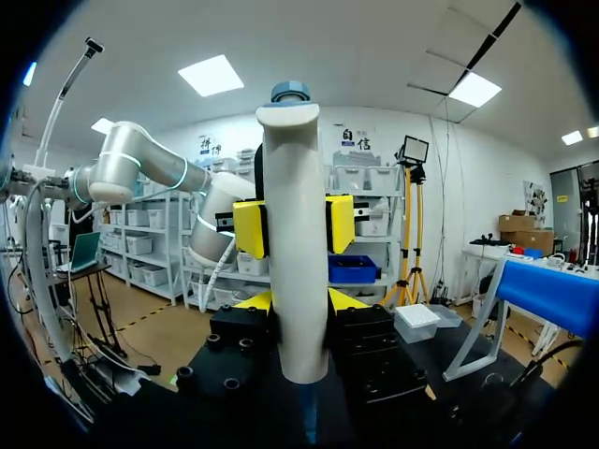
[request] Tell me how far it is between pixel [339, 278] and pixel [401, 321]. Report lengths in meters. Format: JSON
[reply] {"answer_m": 1.22}
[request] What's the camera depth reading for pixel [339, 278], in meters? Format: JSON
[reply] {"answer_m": 1.67}
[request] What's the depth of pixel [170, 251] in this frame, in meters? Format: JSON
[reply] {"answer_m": 2.34}
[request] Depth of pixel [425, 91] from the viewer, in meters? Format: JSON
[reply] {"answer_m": 1.66}
